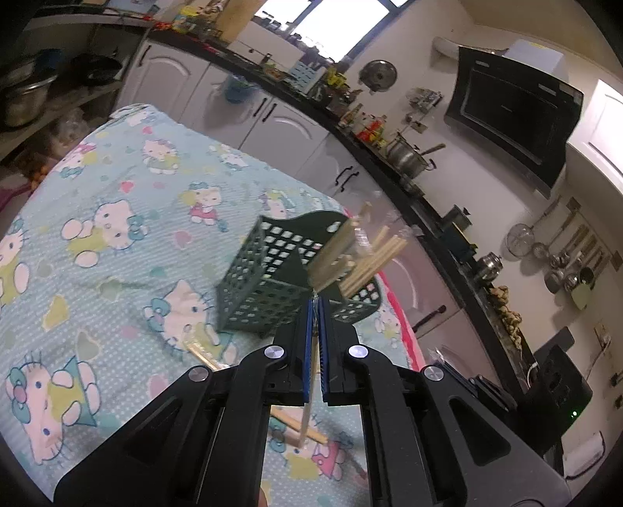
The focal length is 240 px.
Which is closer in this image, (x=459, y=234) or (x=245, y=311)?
(x=245, y=311)

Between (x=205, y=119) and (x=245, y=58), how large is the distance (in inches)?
26.97

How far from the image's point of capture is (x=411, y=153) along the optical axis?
1130 mm

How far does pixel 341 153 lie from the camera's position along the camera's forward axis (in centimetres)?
120.8

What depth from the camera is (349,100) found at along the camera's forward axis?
161.4 cm

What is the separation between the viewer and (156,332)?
0.658 feet

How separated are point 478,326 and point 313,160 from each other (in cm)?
126.3

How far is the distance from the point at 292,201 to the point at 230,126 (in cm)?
91.0

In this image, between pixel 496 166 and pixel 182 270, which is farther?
pixel 496 166

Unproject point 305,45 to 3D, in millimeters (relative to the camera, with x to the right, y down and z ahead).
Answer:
(-47, -1571, 1324)

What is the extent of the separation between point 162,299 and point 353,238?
21.5 centimetres

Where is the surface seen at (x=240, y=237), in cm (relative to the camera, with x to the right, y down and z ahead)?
(-11.8, -2.7, 39.1)

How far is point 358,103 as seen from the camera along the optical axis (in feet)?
5.512

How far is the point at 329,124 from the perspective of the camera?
1311 millimetres

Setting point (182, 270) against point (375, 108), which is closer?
point (182, 270)

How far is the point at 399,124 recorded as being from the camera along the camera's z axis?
1658 millimetres

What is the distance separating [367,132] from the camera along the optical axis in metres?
1.528

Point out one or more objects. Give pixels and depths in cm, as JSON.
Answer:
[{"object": "worktop", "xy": [116, 242], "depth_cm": 22.4}]
